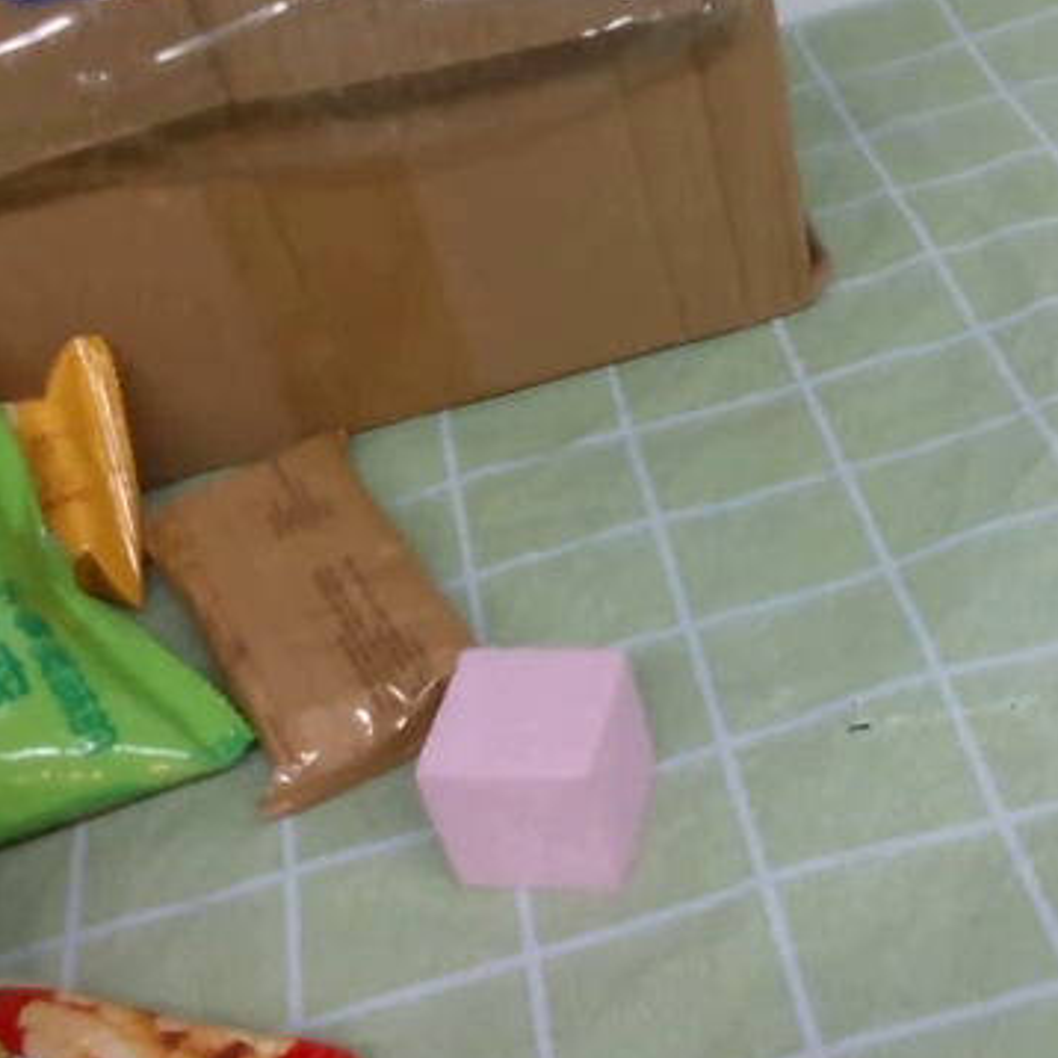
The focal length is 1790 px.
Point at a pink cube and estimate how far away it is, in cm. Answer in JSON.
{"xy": [542, 758], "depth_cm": 35.4}
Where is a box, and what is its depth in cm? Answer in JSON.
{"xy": [429, 131], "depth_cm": 45.2}
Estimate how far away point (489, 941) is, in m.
0.369
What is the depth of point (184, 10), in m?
0.416
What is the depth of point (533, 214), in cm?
47.5
